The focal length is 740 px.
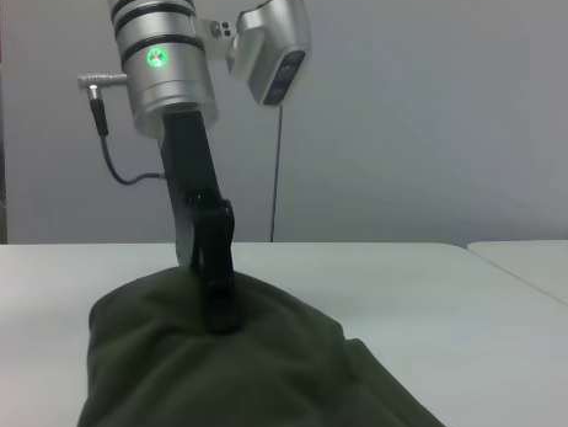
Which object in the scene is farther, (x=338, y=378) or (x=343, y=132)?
(x=343, y=132)

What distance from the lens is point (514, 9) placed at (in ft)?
3.01

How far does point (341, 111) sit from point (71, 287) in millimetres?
456

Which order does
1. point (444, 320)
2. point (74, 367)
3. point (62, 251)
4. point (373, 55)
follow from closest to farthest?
point (74, 367)
point (444, 320)
point (62, 251)
point (373, 55)

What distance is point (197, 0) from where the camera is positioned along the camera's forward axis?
96.5cm

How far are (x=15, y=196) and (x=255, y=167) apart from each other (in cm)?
34.7

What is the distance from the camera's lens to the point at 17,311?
59.3 cm

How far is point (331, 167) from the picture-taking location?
995 mm

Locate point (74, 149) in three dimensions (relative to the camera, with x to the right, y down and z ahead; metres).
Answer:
(-0.286, -0.087, 1.032)

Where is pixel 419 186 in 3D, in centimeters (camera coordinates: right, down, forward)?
(18.0, -3.6, 98.5)

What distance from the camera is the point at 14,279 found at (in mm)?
663

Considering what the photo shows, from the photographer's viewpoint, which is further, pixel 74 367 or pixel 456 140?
pixel 456 140

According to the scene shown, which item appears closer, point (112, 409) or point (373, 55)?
point (112, 409)

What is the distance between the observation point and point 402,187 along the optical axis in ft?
3.24

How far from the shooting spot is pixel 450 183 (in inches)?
38.58

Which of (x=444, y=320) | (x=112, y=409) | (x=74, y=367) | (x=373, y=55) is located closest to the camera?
(x=112, y=409)

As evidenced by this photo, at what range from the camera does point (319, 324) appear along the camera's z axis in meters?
0.48

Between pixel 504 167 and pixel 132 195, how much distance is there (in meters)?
0.50

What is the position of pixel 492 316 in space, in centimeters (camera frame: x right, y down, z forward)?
(18.8, 9.3, 66.5)

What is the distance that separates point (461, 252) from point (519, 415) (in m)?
0.40

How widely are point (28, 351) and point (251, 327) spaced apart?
0.17 metres

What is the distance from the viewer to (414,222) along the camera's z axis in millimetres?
997

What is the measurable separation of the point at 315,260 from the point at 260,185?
0.790 feet
